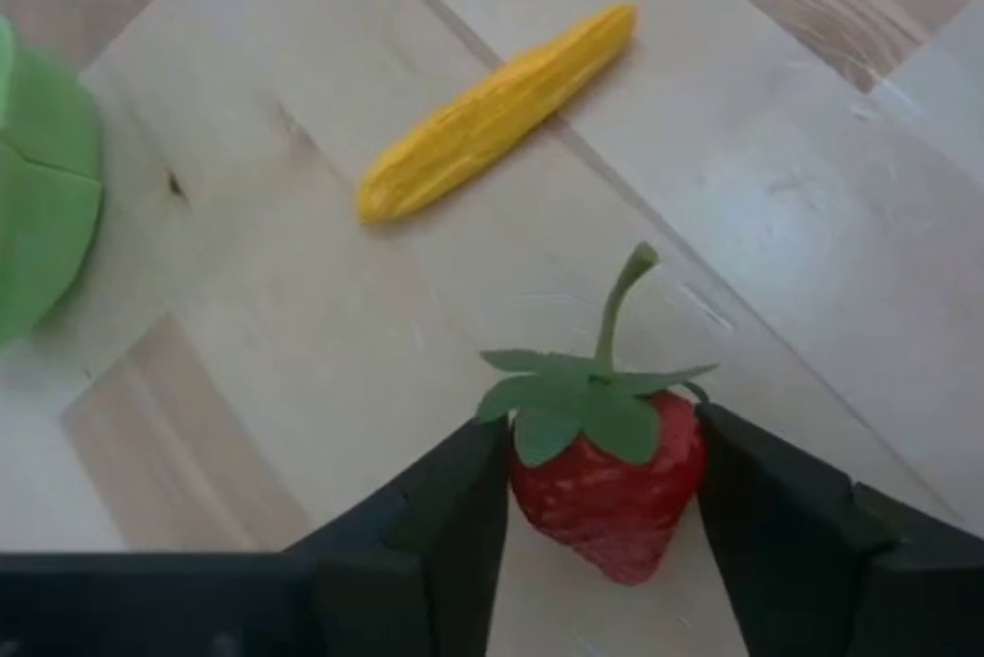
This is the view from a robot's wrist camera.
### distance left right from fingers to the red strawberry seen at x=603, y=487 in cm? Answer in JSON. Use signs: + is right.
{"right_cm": -0.2}

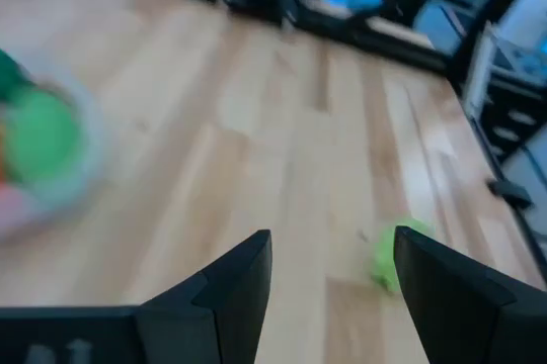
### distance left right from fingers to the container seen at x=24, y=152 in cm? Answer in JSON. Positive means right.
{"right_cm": -19.0}

